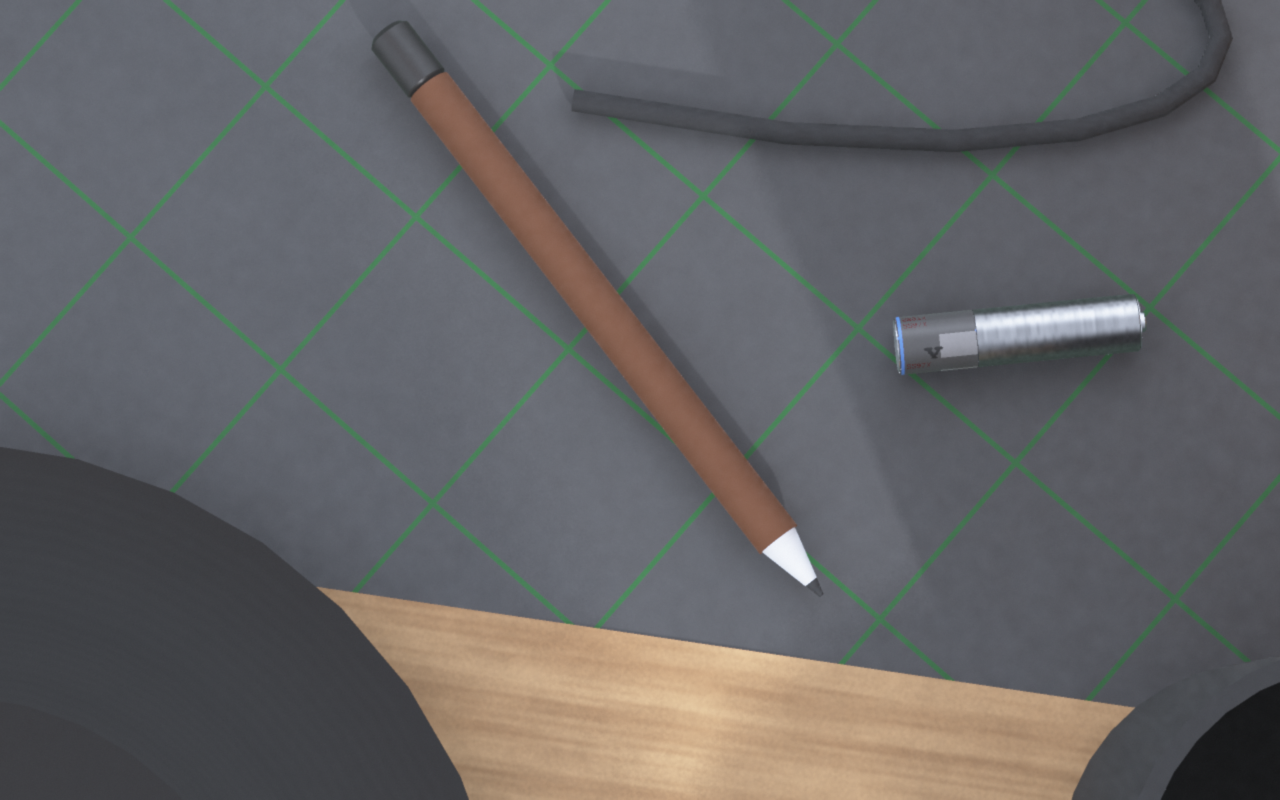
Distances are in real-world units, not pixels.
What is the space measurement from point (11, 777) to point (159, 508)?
57 millimetres

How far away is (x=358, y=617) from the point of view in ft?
1.853

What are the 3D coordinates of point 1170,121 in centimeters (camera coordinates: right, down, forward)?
(9.8, -5.1, 56.9)

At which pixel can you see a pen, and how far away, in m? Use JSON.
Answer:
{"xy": [593, 300], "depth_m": 0.561}

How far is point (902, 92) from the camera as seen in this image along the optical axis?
0.572 meters

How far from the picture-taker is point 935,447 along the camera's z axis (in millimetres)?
564

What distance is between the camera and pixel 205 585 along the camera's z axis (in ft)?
1.812

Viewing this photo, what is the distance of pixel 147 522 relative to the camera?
21.77 inches

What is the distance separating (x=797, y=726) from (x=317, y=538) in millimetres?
94

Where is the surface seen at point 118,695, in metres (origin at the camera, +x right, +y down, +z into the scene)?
(-0.094, 0.053, 0.558)

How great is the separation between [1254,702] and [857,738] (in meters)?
0.071

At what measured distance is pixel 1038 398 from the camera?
56.5 cm

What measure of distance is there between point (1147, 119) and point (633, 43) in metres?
0.096

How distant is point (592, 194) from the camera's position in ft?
1.878

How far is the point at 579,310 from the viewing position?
563 millimetres
